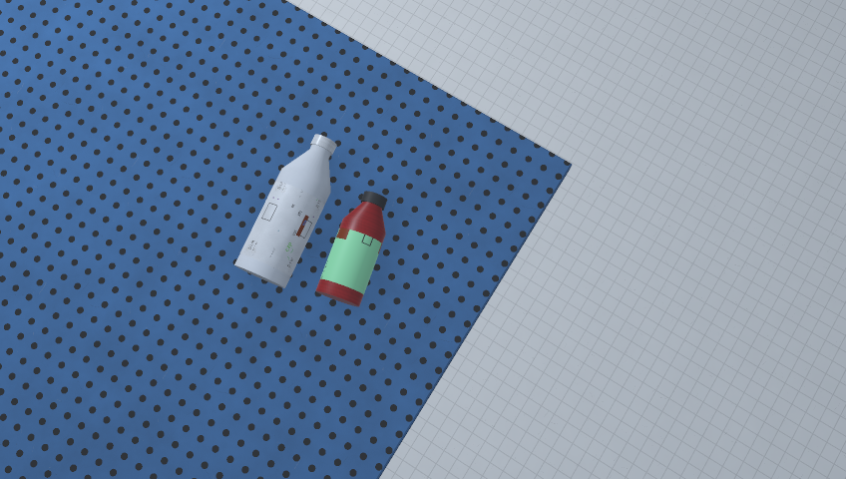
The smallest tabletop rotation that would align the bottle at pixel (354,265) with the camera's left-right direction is 71°.
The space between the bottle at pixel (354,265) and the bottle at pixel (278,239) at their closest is 3 centimeters.
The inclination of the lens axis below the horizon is 78°.
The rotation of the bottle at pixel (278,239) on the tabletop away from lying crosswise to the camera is 66°.
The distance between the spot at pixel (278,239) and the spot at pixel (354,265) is 9 centimeters.
